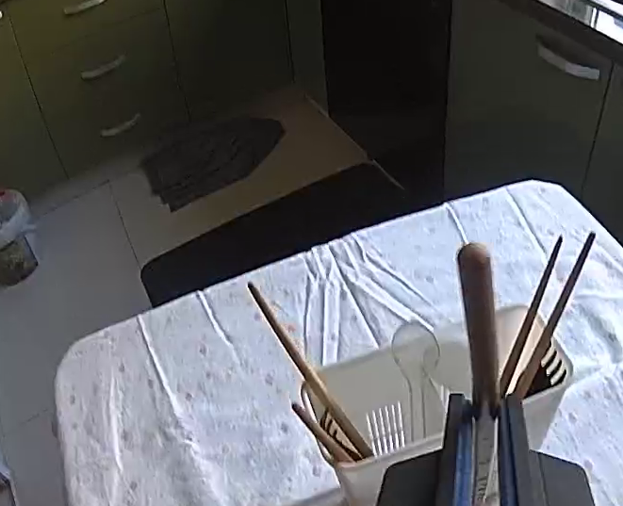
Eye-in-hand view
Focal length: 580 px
- From the camera, how far is pixel x=337, y=442? Reply in plain English.
- About 291 millimeters from the camera.
- Less than 300 millimeters from the camera: is that where pixel x=166, y=420 is?
- No.
- What distance is pixel x=516, y=445 from the camera at? Reply in plain English.
- Maybe 95 millimeters.
- Quick sanity check: pixel x=333, y=265 more than 450 millimeters out from the camera?
- Yes.
- Camera-to-pixel x=584, y=69 range? Reply in plain English.
- It's 798 millimeters away.
- Report the depth value at pixel x=180, y=410. Reply in plain English.
- I'd estimate 498 millimeters.
- what depth is pixel x=152, y=288 at
Reply in plain English.
- It's about 1607 millimeters away.
